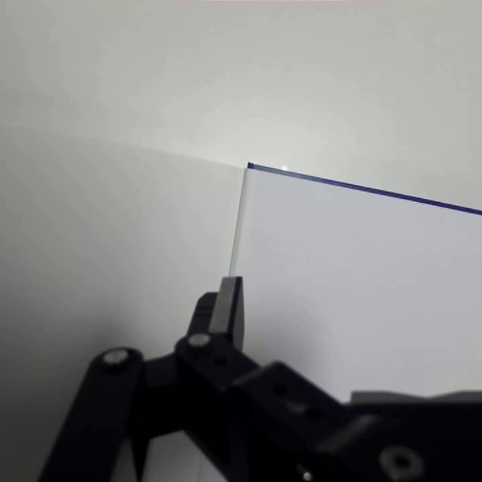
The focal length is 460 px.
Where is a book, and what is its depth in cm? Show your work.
Location: (377, 248)
Edges: (350, 393), (387, 191)
Size in pixels = √((387 − 350)² + (393 − 191)²) = 205 px
True size ≈ 15.4 cm
Distance from the camera = focal length × true size / size in pixels = 460 × 15.4 / 205 = 34.6 cm
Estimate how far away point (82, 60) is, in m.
0.301
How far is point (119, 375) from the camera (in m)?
0.102
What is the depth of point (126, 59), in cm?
30.8
